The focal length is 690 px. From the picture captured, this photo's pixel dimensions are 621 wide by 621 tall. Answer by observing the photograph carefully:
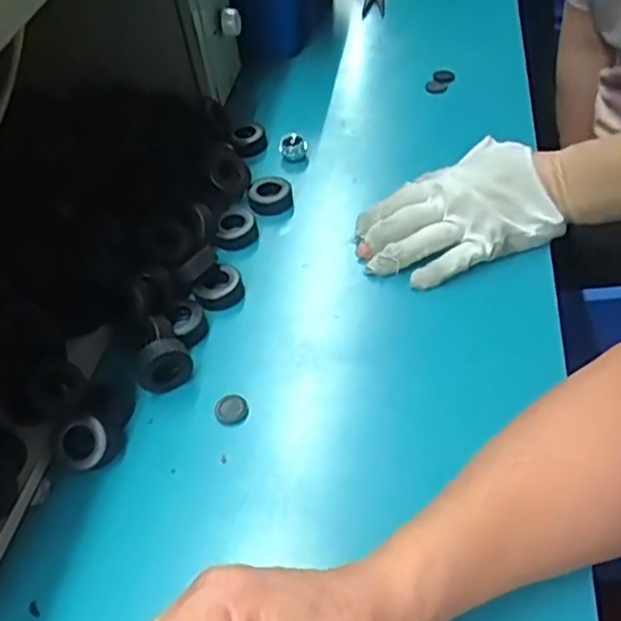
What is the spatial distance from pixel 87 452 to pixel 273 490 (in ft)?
0.400

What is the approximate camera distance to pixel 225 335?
0.532 meters

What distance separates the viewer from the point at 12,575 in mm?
402

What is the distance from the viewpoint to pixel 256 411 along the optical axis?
0.465 meters

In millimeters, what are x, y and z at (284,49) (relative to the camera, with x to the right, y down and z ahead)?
(-34, -335, 896)

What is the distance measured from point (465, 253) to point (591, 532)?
0.243 m

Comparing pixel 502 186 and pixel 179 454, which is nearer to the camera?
pixel 179 454

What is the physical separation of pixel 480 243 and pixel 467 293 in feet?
0.133

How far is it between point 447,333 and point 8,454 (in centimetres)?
30.9

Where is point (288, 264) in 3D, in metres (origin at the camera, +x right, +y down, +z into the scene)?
(-0.018, -0.038, 0.580)

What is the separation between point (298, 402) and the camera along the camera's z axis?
0.466 metres

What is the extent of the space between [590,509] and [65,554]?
0.295 metres

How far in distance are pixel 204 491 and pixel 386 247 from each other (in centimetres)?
23.2

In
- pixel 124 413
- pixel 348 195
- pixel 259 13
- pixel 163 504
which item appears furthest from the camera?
pixel 259 13

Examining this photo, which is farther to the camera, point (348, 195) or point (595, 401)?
point (348, 195)

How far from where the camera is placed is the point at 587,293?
0.767m

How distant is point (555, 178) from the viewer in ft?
1.825

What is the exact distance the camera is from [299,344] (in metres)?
0.515

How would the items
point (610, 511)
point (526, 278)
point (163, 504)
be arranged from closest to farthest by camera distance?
point (610, 511), point (163, 504), point (526, 278)

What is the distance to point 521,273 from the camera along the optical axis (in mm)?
528

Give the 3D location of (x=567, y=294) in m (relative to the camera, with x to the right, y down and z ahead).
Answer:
(0.284, -0.018, 0.770)

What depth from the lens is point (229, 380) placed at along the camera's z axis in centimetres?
49.0

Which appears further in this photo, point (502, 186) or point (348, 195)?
point (348, 195)
